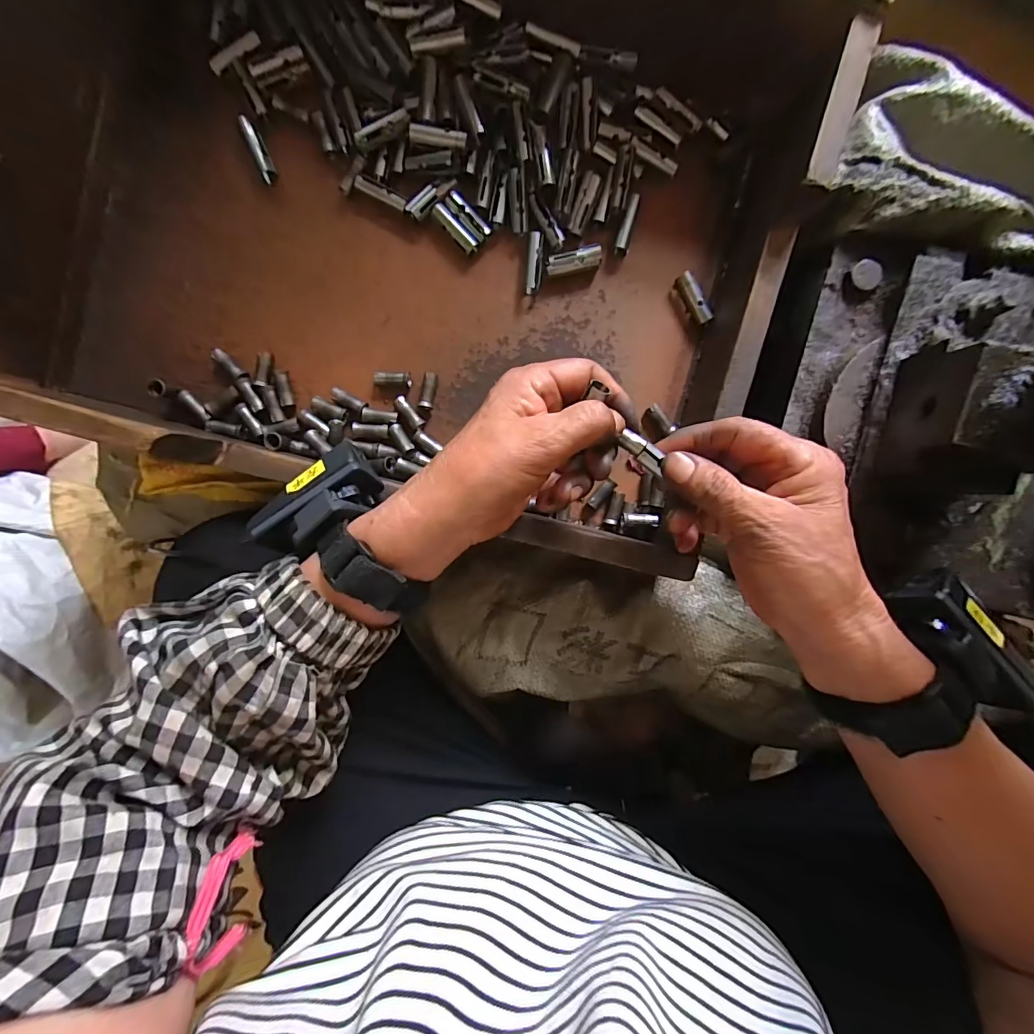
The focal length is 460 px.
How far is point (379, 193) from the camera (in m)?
0.30
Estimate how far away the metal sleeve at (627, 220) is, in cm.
31.4
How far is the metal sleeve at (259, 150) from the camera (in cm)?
30.6
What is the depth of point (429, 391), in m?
0.32
